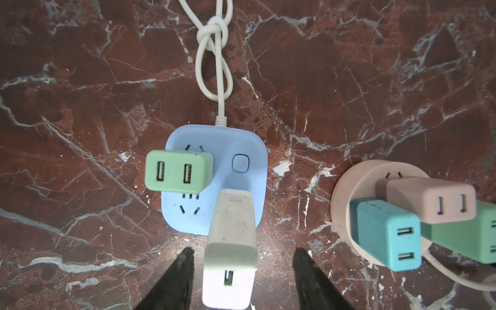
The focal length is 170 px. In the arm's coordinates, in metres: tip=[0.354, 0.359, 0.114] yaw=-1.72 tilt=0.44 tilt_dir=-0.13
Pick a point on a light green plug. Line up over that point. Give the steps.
Light green plug: at (178, 171)
Going straight down, the gripper lands at: (239, 248)
Offset right in the image ≈ -0.041 m
Offset up in the image ≈ 0.039 m
Image right, in the arm's axes = (cos(yaw), sin(yaw)) = (cos(-1.72), sin(-1.72)) = (-0.149, -0.989)
Image up, in the arm's axes = (-sin(yaw), cos(yaw)) = (0.989, -0.149)
Move = offset right × image right + offset up × image up = -0.041 × (-0.149, -0.989) + 0.039 × (0.989, -0.149) = (0.045, 0.035) m
Target = tip + move = (0.354, 0.359) + (0.045, 0.035) = (0.399, 0.394) m
Distance to move = √(0.045² + 0.035²) = 0.057 m
Lined up already (within 0.02 m)? 0.057 ≥ 0.02, so no
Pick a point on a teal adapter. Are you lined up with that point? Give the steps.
Teal adapter: at (385, 226)
Going straight down, the gripper lands at: (239, 248)
Offset right in the image ≈ 0.109 m
Offset up in the image ≈ -0.001 m
Image right, in the arm's axes = (cos(yaw), sin(yaw)) = (cos(-1.72), sin(-1.72)) = (-0.149, -0.989)
Image up, in the arm's axes = (-sin(yaw), cos(yaw)) = (0.989, -0.149)
Move = offset right × image right + offset up × image up = 0.109 × (-0.149, -0.989) + (-0.001) × (0.989, -0.149) = (-0.017, -0.108) m
Target = tip + move = (0.354, 0.359) + (-0.017, -0.108) = (0.337, 0.251) m
Distance to move = √((-0.017)² + (-0.108)²) = 0.109 m
Lined up (within 0.02 m)? 0.109 ≥ 0.02, so no
